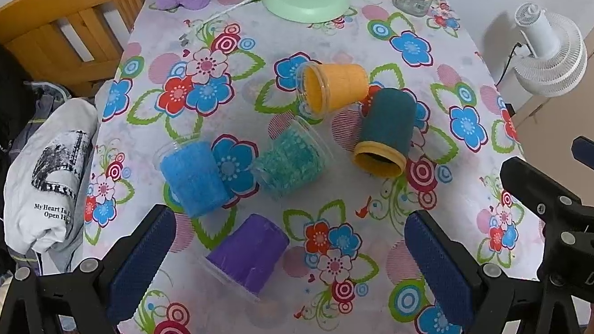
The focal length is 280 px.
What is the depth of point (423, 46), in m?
0.461
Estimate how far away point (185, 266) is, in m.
0.284
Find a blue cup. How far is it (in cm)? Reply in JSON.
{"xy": [192, 174], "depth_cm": 27.9}
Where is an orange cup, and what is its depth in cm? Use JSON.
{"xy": [326, 87], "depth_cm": 32.7}
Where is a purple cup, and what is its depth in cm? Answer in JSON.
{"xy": [249, 253], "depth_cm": 24.2}
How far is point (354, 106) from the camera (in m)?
0.393
